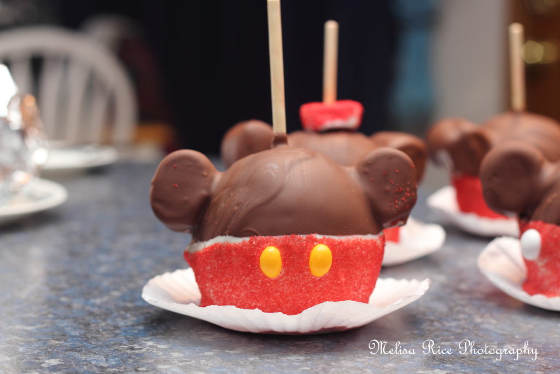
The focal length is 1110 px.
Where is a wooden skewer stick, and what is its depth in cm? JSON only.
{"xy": [517, 68], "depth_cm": 62.4}
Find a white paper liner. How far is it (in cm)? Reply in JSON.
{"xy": [262, 322], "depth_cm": 43.9}
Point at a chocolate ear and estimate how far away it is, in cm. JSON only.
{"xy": [182, 189], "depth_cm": 46.0}
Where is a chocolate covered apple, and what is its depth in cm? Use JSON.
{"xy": [285, 223], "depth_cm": 44.4}
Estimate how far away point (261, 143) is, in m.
0.53
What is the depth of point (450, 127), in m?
0.64
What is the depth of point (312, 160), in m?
0.46
